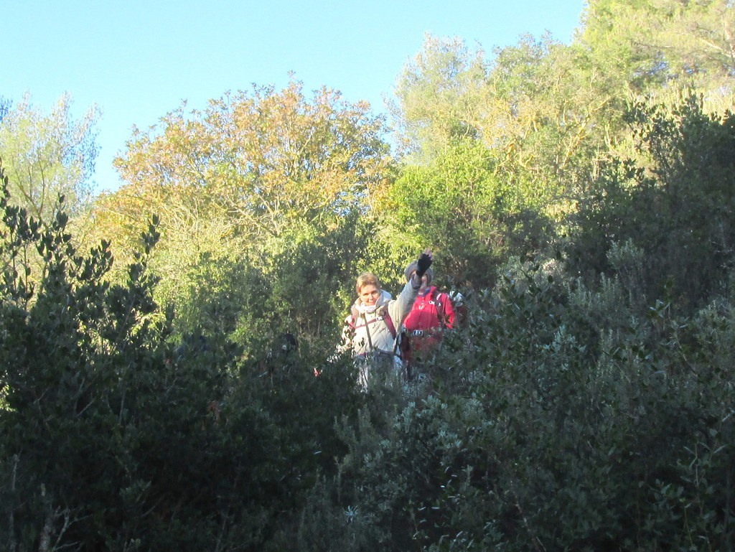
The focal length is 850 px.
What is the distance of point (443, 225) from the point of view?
47.5ft

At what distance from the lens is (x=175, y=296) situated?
1383 centimetres

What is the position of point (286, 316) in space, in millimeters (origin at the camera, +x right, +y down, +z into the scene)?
(-1076, 536, 11352)

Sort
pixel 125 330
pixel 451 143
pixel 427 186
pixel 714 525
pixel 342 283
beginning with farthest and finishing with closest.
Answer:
pixel 451 143 > pixel 427 186 > pixel 342 283 > pixel 125 330 > pixel 714 525

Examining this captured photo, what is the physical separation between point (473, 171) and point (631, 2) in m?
19.7

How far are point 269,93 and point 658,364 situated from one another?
25.3 metres

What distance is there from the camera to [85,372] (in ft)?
10.1

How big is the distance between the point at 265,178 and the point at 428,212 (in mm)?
12137

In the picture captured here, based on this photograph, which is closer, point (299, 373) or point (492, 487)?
point (492, 487)

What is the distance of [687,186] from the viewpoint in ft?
22.0

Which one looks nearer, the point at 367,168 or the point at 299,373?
the point at 299,373

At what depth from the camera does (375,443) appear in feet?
14.2

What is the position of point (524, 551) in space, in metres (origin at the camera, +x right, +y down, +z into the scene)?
(0.54, 0.95, 2.92)

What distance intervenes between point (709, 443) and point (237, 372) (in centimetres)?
216

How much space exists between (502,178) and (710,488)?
1321 centimetres

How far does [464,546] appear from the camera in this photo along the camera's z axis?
9.34 ft

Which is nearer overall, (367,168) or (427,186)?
(427,186)

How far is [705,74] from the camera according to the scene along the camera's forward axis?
85.3ft

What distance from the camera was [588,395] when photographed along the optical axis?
3.47 m

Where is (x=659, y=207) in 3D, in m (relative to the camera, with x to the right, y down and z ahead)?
(2.32, -0.55, 6.77)

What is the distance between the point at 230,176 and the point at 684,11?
49.5ft

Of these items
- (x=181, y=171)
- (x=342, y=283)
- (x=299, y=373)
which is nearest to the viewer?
(x=299, y=373)

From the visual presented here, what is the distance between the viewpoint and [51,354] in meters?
3.06
